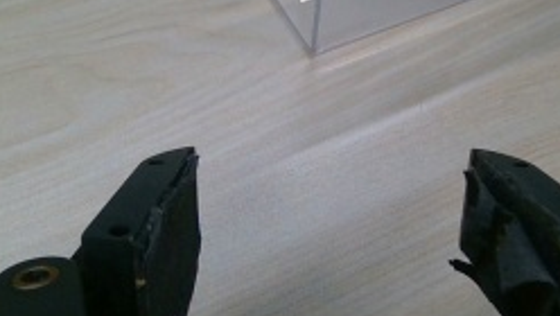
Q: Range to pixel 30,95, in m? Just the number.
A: 0.180
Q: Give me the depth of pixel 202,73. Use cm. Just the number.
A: 18.8
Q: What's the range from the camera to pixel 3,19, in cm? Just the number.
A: 19.9
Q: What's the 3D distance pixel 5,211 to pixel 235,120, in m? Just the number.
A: 0.081
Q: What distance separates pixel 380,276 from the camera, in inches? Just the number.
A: 6.1
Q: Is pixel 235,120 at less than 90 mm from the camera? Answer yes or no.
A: no
